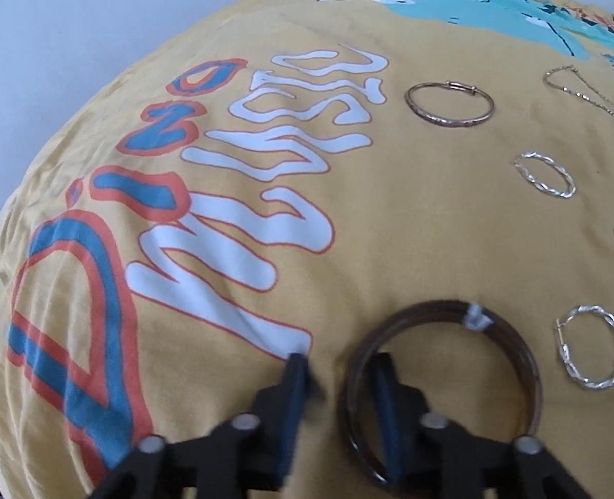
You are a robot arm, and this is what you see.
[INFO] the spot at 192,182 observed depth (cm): 17
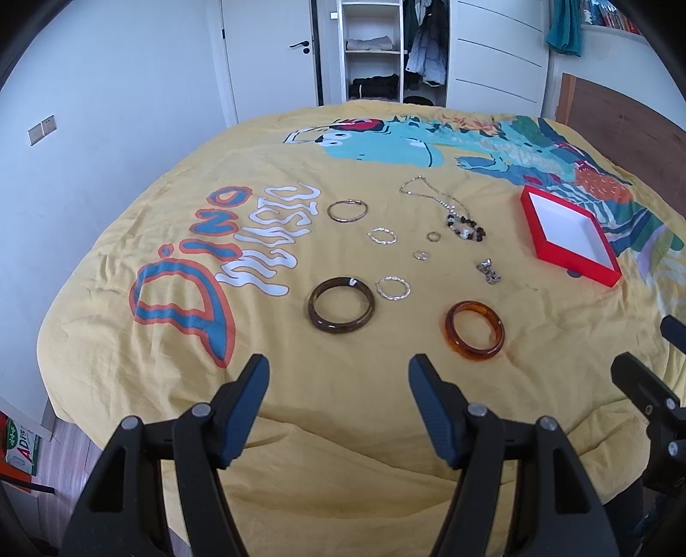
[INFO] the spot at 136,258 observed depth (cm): 38
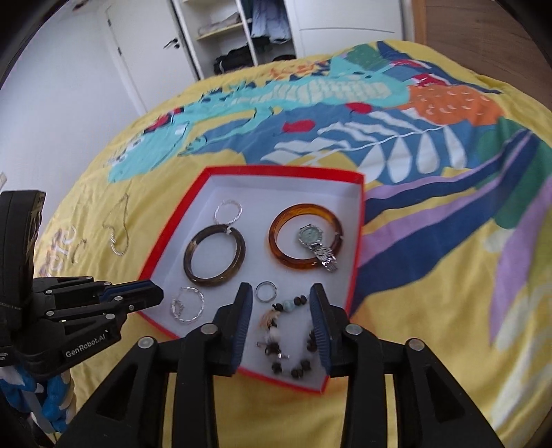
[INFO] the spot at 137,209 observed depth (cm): 32
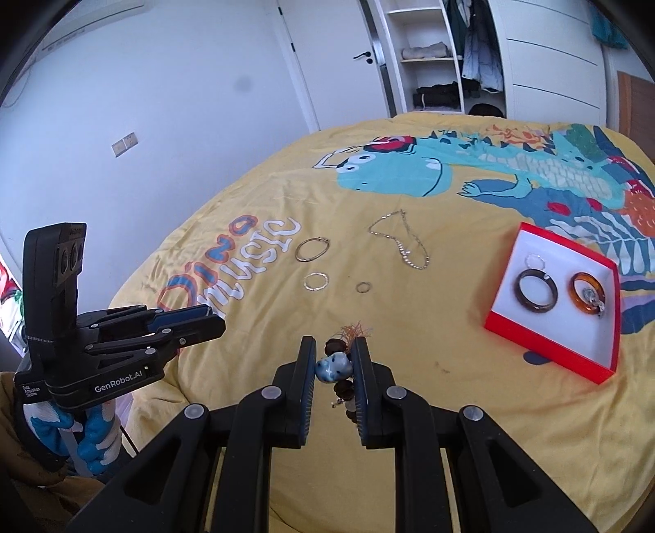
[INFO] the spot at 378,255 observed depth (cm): 42
